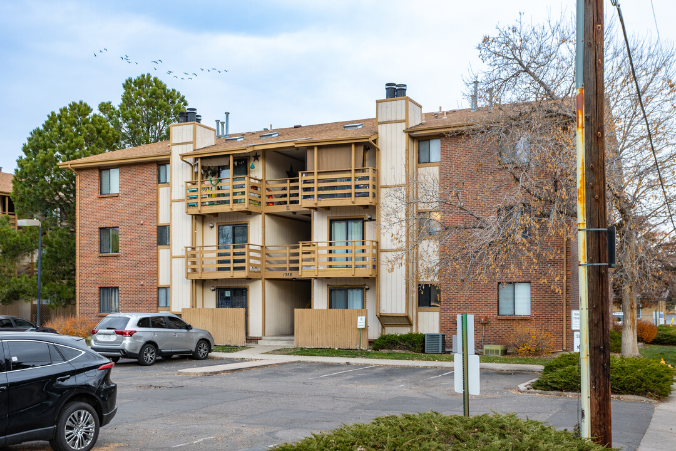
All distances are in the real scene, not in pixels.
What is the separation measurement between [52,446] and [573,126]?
16739 millimetres

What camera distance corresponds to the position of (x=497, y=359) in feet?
78.2

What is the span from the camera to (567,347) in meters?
25.8

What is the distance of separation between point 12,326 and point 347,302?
12.7 meters

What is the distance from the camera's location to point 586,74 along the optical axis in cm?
928

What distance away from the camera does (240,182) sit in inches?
1192

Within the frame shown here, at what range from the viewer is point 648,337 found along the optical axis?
125 feet

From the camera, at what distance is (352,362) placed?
77.0 feet

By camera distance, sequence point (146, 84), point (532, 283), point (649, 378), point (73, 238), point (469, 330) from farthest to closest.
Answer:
1. point (146, 84)
2. point (73, 238)
3. point (532, 283)
4. point (649, 378)
5. point (469, 330)

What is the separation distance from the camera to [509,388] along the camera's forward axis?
676 inches

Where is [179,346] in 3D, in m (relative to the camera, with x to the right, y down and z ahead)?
(-5.22, 3.98, 23.30)

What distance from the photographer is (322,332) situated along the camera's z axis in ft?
93.2

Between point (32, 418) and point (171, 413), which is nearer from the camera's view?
point (32, 418)

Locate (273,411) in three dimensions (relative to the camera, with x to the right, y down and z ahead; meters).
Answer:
(-1.25, 3.57, 13.57)

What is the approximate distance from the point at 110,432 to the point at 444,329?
17743 mm

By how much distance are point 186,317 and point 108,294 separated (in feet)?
19.4

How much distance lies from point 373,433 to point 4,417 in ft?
14.8

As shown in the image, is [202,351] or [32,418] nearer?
[32,418]

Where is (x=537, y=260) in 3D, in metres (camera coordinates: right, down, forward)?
(7.23, 1.26, 25.58)

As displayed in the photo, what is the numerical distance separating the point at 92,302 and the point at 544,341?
21.7 metres

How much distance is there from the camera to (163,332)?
22.7m

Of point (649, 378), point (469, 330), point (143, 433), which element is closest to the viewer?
point (469, 330)

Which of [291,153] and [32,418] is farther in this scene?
[291,153]
